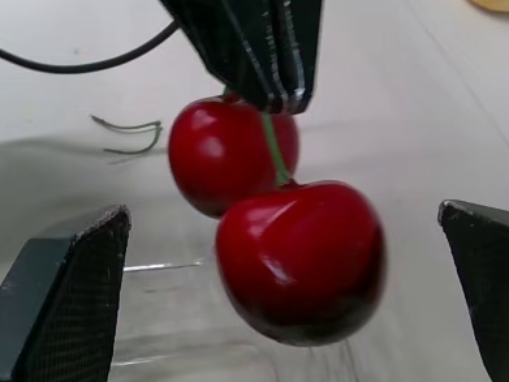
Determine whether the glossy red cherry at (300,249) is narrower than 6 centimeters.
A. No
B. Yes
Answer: B
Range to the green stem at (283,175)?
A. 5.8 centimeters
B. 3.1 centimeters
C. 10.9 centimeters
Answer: C
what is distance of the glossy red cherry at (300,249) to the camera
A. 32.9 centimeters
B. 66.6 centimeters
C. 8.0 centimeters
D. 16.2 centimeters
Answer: C
